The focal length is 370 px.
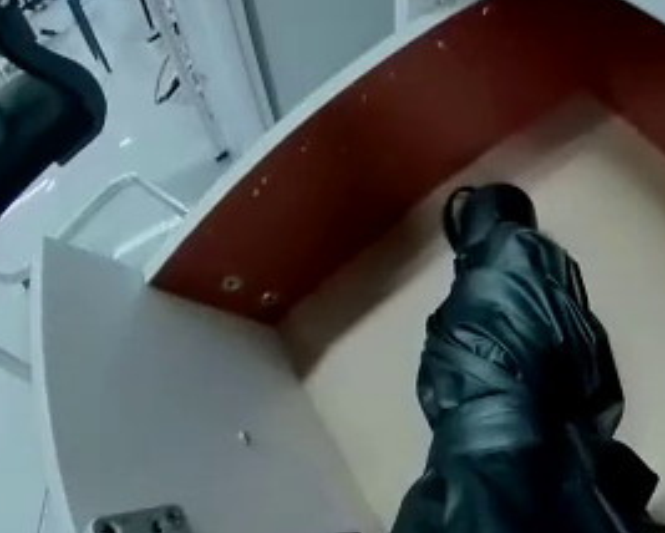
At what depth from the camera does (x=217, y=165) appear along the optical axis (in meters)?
0.877

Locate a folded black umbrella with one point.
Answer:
(501, 462)

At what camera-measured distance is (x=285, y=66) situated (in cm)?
42.4

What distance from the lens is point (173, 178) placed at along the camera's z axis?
0.956 metres

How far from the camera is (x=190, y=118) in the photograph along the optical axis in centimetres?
101.3

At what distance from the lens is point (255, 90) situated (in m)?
0.439
